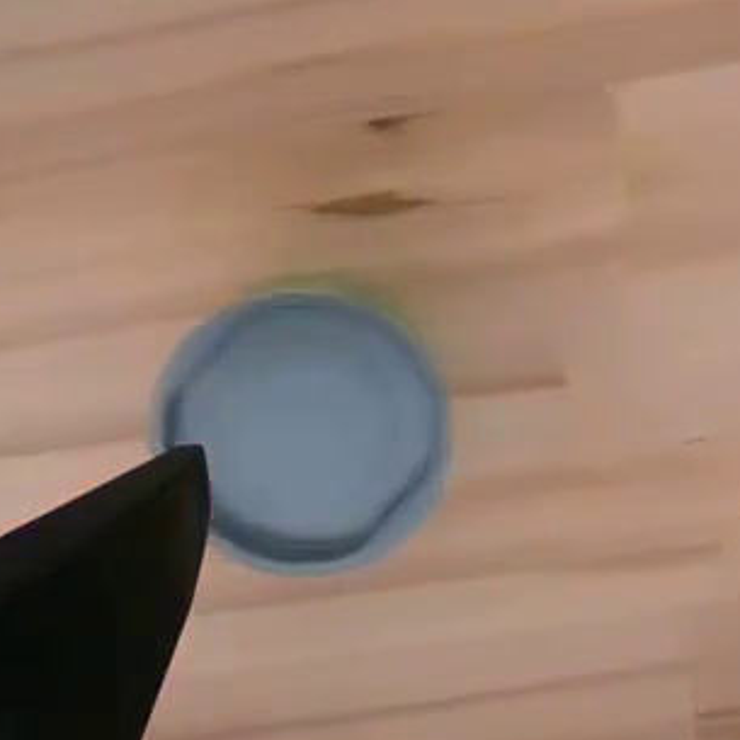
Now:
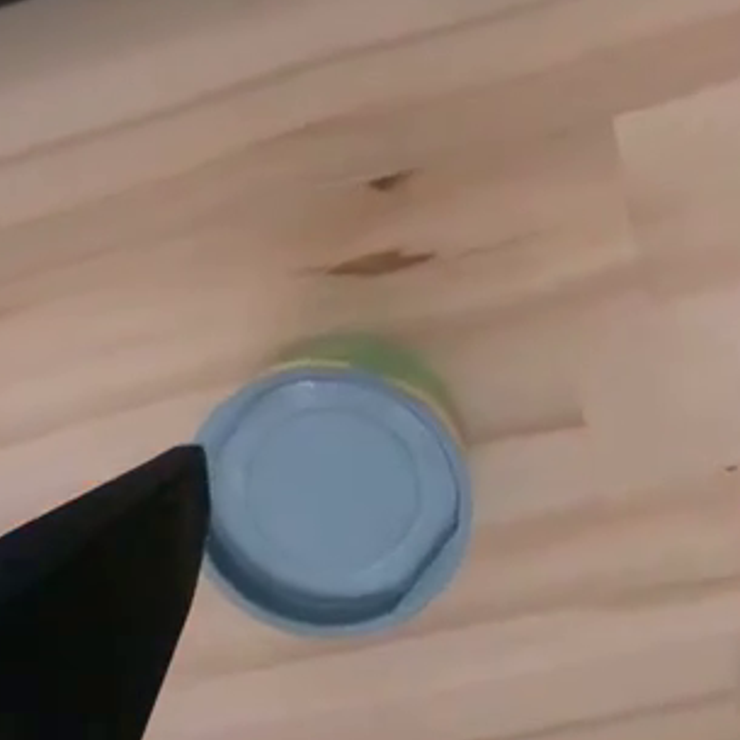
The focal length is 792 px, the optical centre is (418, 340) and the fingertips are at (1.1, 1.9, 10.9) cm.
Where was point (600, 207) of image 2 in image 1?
[595, 172]
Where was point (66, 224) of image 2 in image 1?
[49, 132]
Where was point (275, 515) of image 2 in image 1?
[247, 450]
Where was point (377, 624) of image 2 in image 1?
[340, 565]
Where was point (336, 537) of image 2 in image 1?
[307, 476]
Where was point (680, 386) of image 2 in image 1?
[658, 357]
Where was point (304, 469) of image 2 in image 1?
[282, 404]
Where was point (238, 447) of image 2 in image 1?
[217, 374]
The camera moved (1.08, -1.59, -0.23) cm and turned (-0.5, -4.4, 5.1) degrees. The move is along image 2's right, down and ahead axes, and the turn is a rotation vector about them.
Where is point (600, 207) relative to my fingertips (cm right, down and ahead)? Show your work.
In image 1: (595, 172)
Lens distortion: small
Corrected for the turn = (595, 172) rotated by (0.5, 4.4, -5.1) degrees = (644, 143)
Shift in y = 143 - 207 = -64 px
Pixels from centre = 143 - 340 = -197 px
Depth = (focal length · move down - pixels from centre · move ahead) / shift = (792 · (-1.59) - (-197) · (-0.23)) / (-64) = (-1259.28 - 45.31) / (-64) = -1304.59 / (-64) = 20.4 cm
Right of the camera = (x - centre x) · depth / focal length = (600 - 418) · 20.4 / 792 = 4.7 cm
Down from the camera = (y - centre y) · depth / focal length = (207 - 340) · 20.4 / 792 = -3.4 cm
Offset = (right, down, depth) - fingertips = (4.7, -3.4, 20.4) - (1.1, 1.9, 10.9) = (3.6, -5.3, 9.5) cm
Between the fingers? no
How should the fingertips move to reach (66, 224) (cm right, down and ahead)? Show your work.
In image 1: (49, 132)
Lens distortion: small
Corrected for the turn = (49, 132) rotated by (0.5, 4.4, -5.1) degrees = (103, 162)
Shift in y = 162 - 224 = -62 px
Pixels from centre = 162 - 340 = -178 px
Depth = (focal length · move down - pixels from centre · move ahead) / shift = (792 · (-1.59) - (-178) · (-0.23)) / (-62) = (-1259.28 - 40.94) / (-62) = -1300.22 / (-62) = 21.0 cm
Right of the camera = (x - centre x) · depth / focal length = (66 - 418) · 21.0 / 792 = -9.3 cm
Down from the camera = (y - centre y) · depth / focal length = (224 - 340) · 21.0 / 792 = -3.1 cm
Offset = (right, down, depth) - fingertips = (-9.3, -3.1, 21.0) - (1.1, 1.9, 10.9) = (-10.4, -5.0, 10.1) cm
Between the fingers? no
